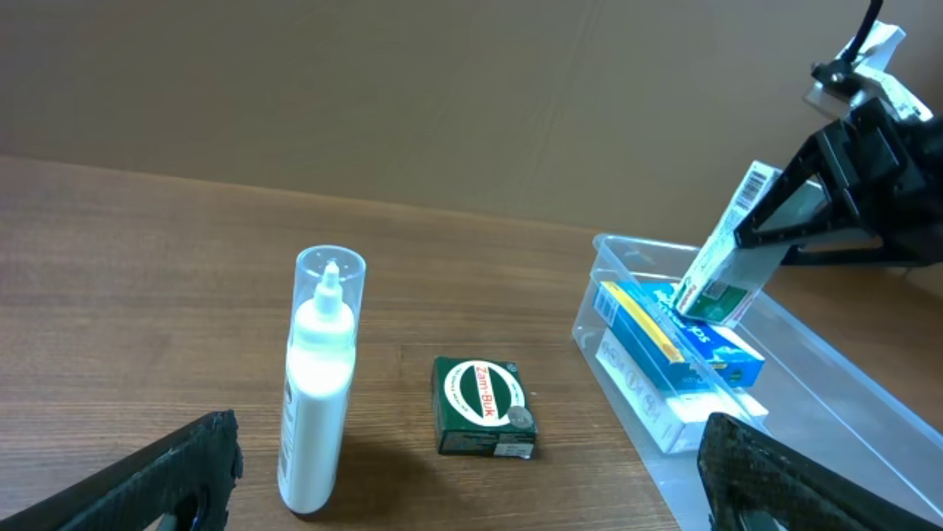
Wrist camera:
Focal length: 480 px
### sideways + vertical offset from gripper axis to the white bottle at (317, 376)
You'd move 66 millimetres left and 60 millimetres down.

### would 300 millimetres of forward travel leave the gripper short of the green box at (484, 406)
No.

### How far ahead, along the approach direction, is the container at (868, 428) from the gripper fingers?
Still 156 millimetres.

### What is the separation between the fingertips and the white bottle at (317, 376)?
I estimate 128 millimetres.

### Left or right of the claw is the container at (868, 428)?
I'm going with right.

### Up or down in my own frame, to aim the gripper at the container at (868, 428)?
Move down.

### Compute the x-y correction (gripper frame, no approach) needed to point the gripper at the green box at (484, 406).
You'd move 8 millimetres right and 146 millimetres down.

